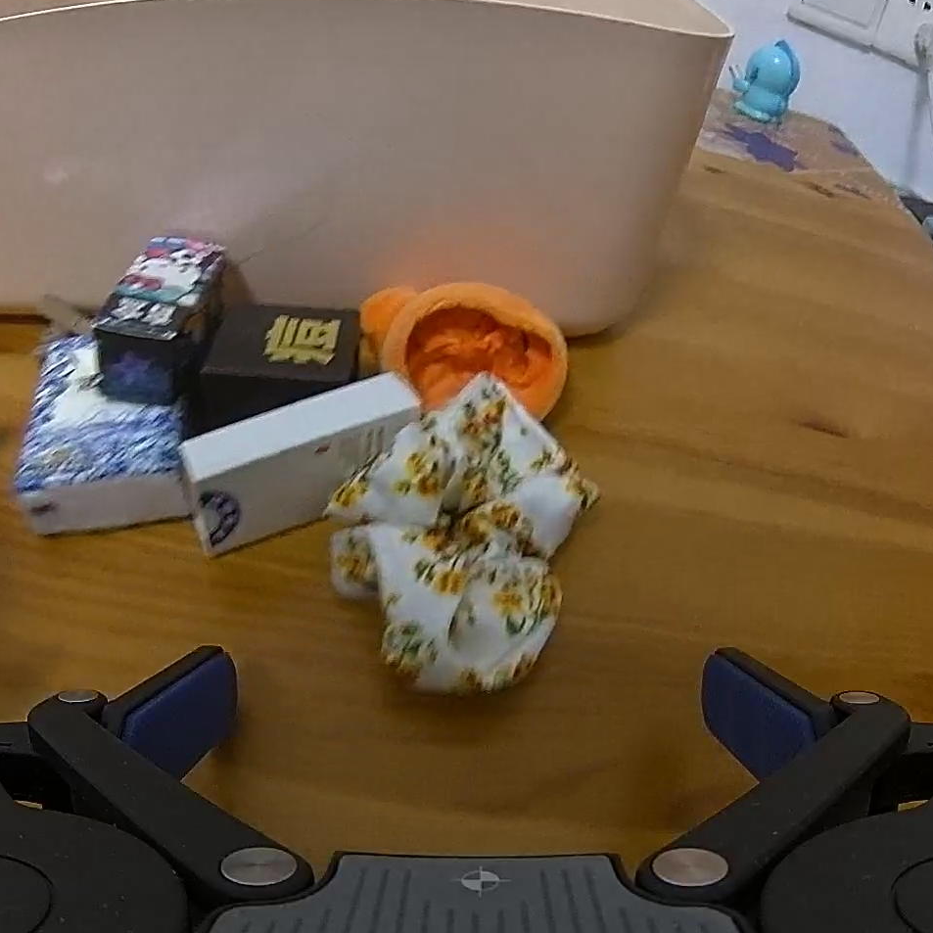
> Pushing a blind up over this picture from the bottom, which disappears first: the blue figurine @ (x=769, y=77) or the blue-and-white tissue pack @ (x=100, y=462)?
the blue-and-white tissue pack
> To slide the blue figurine @ (x=769, y=77) toward the centre of the photo, which side of it should you push on, left or right?
right
> After a quarter turn clockwise of the image, which of the blue figurine @ (x=769, y=77) or the blue-and-white tissue pack @ (x=100, y=462) lies closer to the left edge?
the blue-and-white tissue pack
> If someone said the blue-and-white tissue pack @ (x=100, y=462) is farther from the camera than the blue figurine @ (x=769, y=77), would they be wrong or right?
wrong
